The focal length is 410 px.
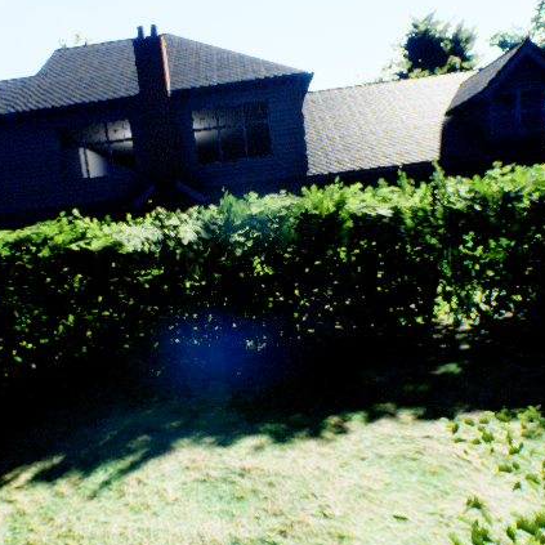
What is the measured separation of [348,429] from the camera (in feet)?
12.9

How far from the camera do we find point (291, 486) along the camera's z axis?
10.2 ft

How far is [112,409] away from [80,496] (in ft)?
4.60

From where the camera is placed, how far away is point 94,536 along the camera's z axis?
9.59ft

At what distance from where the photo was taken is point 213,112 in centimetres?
1680

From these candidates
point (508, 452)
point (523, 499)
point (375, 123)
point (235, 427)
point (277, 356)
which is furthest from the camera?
point (375, 123)

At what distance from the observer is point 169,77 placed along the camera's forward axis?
597 inches

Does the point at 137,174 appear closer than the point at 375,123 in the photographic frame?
Yes

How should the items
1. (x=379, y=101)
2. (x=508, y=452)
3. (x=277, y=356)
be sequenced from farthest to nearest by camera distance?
(x=379, y=101)
(x=277, y=356)
(x=508, y=452)

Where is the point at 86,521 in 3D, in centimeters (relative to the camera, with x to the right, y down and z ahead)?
(-147, 196, 311)

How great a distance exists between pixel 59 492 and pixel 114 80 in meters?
15.8

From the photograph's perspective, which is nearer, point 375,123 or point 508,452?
point 508,452

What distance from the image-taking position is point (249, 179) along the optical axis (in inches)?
591

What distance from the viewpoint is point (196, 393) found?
505cm

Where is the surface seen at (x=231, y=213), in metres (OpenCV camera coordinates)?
(-0.56, -0.77, 5.33)

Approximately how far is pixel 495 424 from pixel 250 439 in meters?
2.19

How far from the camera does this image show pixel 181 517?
9.59 feet

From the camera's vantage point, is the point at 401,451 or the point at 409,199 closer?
the point at 401,451

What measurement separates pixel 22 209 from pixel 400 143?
47.2 ft

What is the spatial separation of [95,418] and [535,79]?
57.8 feet

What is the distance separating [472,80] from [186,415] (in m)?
18.2

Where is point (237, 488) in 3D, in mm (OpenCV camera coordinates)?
(-279, 1650, 3125)

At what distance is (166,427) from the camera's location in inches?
166
